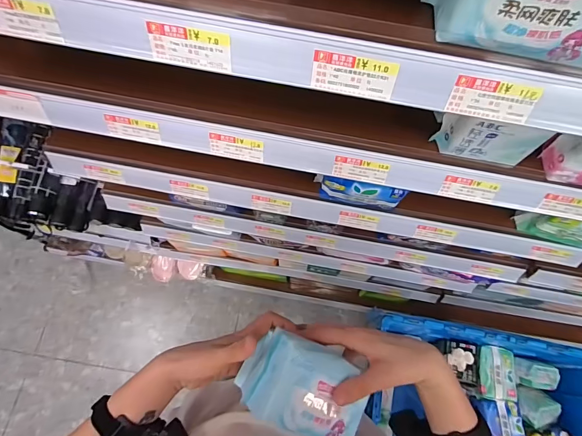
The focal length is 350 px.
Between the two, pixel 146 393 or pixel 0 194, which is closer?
pixel 146 393

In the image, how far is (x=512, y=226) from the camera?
1.795 ft

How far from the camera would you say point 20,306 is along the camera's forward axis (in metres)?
1.791

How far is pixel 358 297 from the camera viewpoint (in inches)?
57.84

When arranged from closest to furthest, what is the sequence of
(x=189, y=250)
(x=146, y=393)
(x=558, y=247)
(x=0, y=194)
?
(x=146, y=393) < (x=558, y=247) < (x=0, y=194) < (x=189, y=250)

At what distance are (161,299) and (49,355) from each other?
1.739 feet

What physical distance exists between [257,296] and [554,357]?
109.8 cm

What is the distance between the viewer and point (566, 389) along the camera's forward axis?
90.1cm

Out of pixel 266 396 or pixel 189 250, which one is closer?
pixel 266 396

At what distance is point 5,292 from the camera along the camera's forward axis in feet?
5.852

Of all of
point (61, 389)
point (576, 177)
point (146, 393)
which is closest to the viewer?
point (576, 177)

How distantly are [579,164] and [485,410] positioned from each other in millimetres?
783

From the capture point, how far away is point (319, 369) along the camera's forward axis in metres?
0.371

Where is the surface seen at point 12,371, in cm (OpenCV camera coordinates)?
(-121.4, 67.4, 163.3)

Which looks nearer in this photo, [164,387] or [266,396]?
[266,396]

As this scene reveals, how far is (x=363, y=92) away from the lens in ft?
0.909

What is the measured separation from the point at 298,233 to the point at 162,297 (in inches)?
44.18

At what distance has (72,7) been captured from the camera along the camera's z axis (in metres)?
0.326

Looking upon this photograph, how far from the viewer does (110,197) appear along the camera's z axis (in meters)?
0.783

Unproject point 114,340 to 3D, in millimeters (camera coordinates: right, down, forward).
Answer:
(-778, 548, 1630)

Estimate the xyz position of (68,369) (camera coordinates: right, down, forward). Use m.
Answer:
(-0.968, 0.667, 1.615)

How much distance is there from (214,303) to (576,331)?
1.523 m

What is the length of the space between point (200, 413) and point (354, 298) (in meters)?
1.052
